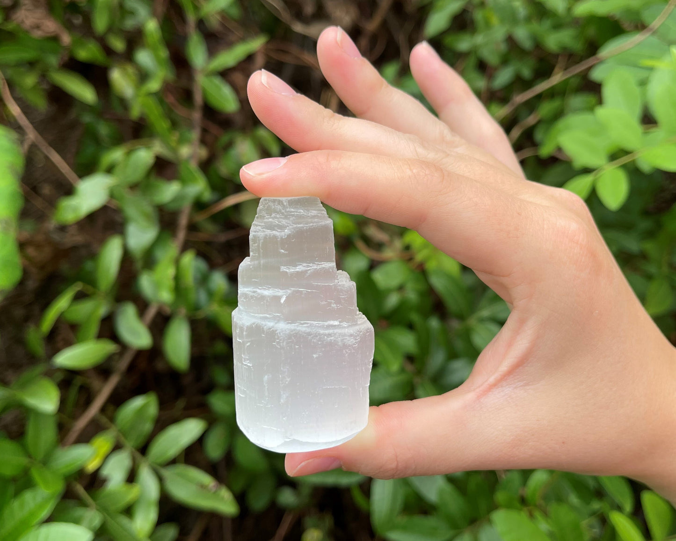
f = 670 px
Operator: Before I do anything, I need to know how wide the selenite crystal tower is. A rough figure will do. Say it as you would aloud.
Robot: four centimetres
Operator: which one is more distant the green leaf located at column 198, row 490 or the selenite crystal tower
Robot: the green leaf
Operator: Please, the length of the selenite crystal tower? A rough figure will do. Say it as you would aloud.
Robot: seven centimetres
